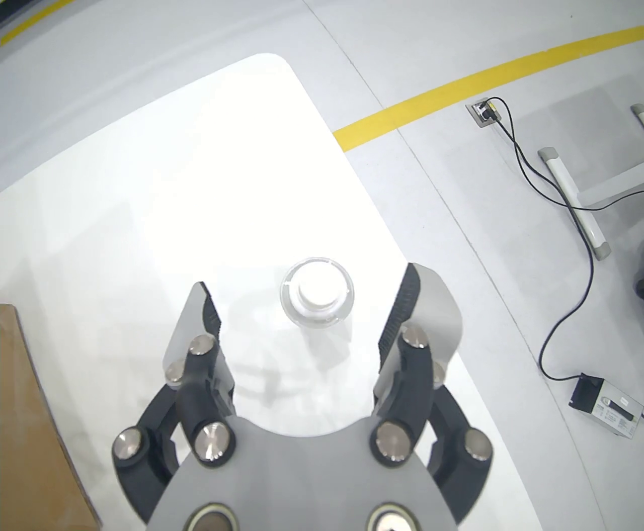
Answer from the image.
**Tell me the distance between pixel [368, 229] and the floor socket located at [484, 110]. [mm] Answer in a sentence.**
Measured in 3D, the distance from pixel [368, 229] to the floor socket located at [484, 110] is 1157 mm.

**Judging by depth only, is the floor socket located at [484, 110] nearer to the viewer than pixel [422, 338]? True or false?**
false

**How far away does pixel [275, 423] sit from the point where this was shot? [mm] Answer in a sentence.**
From the lens, pixel [275, 423] is about 206 mm away.

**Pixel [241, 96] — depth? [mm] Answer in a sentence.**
The depth of pixel [241, 96] is 241 mm.

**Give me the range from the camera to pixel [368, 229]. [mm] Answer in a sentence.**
Pixel [368, 229] sits 226 mm from the camera.

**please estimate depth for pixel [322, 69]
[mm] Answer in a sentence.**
Along the camera's viewing axis, pixel [322, 69] is 982 mm out.

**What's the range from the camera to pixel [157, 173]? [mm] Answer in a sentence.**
Along the camera's viewing axis, pixel [157, 173] is 232 mm out.

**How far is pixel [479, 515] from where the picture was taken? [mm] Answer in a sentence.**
The z-distance from the camera to pixel [479, 515] is 195 mm.

